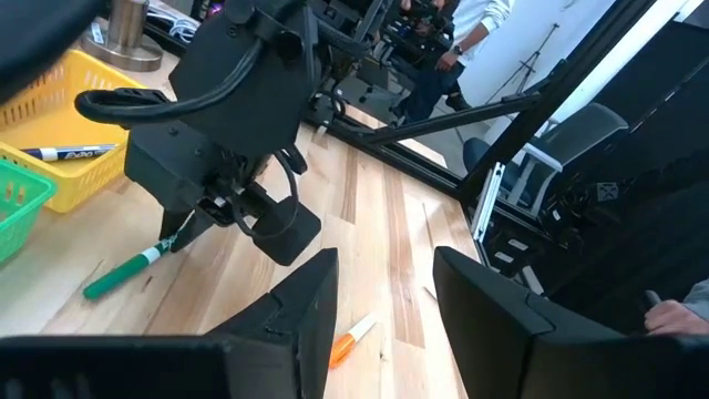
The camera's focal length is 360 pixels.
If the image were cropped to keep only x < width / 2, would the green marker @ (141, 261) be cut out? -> no
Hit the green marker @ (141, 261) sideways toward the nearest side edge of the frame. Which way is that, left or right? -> left
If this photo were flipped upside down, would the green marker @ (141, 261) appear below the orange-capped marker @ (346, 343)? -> yes
